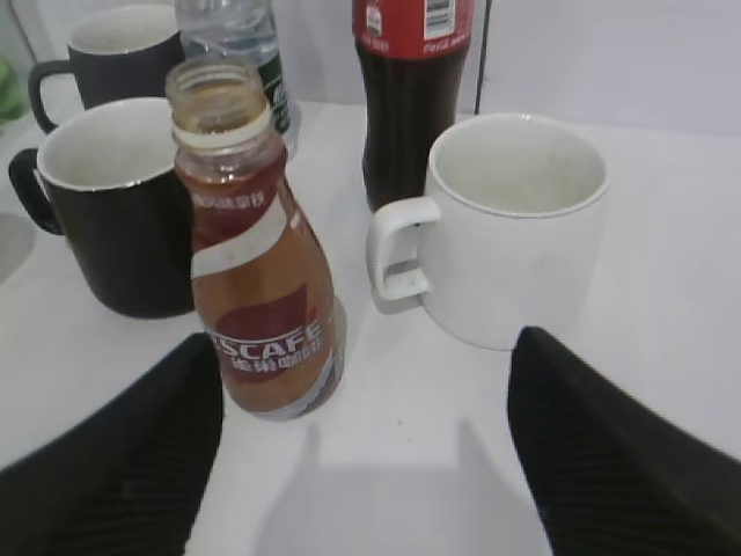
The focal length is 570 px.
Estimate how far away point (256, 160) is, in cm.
17.7
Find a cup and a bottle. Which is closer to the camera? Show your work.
Cup: at (484, 265), depth: about 24.9 cm
Bottle: at (263, 294), depth: about 20.3 cm
Depths: 20.3 < 24.9
Closer to the camera: bottle
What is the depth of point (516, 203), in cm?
31.0
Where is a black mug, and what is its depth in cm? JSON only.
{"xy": [124, 49], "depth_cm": 39.2}
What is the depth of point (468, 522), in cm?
22.5
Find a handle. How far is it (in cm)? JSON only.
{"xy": [400, 214], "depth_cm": 24.9}
